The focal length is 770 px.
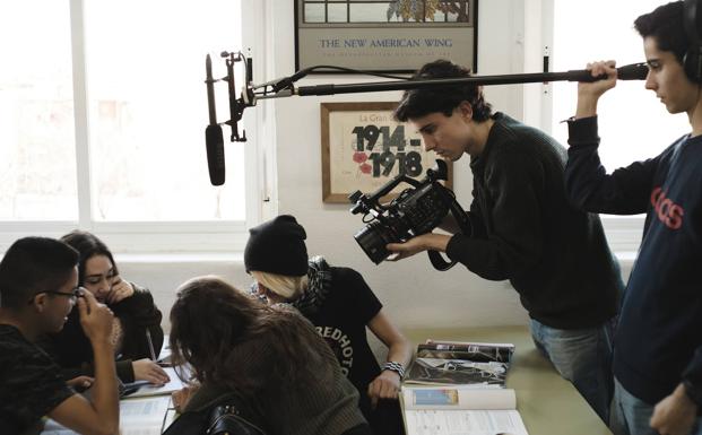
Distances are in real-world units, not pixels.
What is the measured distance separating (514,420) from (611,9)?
166 centimetres

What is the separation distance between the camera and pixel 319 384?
1521 mm

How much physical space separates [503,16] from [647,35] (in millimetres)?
1201

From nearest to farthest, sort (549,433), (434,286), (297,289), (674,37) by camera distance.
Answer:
(674,37), (549,433), (297,289), (434,286)

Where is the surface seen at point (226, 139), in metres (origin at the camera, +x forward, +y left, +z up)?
(2.79, 0.45, 0.28)

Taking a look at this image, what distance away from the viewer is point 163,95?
2852 mm

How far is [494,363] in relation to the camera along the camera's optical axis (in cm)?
208

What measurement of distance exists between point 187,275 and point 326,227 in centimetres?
52

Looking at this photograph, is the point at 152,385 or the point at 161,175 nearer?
the point at 152,385

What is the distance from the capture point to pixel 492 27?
2.55 m

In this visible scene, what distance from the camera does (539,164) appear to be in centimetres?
179

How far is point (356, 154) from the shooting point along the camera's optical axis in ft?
8.52

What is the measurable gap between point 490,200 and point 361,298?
0.54 m

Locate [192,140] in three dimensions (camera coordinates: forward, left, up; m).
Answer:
(2.87, 0.59, 0.28)

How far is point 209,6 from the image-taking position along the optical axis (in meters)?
2.80

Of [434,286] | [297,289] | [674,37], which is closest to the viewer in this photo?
[674,37]

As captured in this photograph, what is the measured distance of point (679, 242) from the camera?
1.31 metres

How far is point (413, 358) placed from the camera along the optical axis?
7.17 feet

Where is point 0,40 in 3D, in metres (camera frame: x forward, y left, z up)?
(2.86, 1.30, 0.66)

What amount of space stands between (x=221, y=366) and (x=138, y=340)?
2.78 ft

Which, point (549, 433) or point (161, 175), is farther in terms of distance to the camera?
point (161, 175)

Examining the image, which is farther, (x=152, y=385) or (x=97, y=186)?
(x=97, y=186)

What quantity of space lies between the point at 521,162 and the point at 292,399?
751 mm
